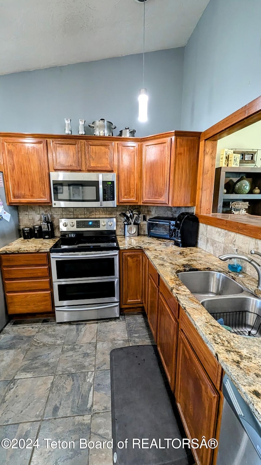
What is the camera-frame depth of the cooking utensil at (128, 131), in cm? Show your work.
Edge pixels: (119, 132), (135, 132)
Physical span across the line of sight: about 21.2 cm
Span in the image = 135 - 119 = 16 px
Focal length: about 190 px
Distance = focal length * physical span / span in the image = 190 * 21.2 / 16 = 251.8 cm
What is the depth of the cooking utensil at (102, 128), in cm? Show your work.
Edge pixels: (88, 126), (116, 126)
Physical span across the line of sight: about 34.6 cm
Span in the image = 116 - 88 = 28 px
Distance = focal length * physical span / span in the image = 190 * 34.6 / 28 = 234.8 cm
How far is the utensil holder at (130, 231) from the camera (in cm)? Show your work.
Edge pixels: (124, 230), (138, 230)
Physical span across the line of sight: about 20.3 cm
Span in the image = 138 - 124 = 14 px
Distance = focal length * physical span / span in the image = 190 * 20.3 / 14 = 275.5 cm
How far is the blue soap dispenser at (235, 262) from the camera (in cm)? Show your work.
Edge pixels: (235, 249), (241, 271)
Physical span across the line of sight: about 19.4 cm
Span in the image = sqrt((241 - 235)^2 + (271 - 249)^2) = 23 px
Distance = focal length * physical span / span in the image = 190 * 19.4 / 23 = 160.3 cm
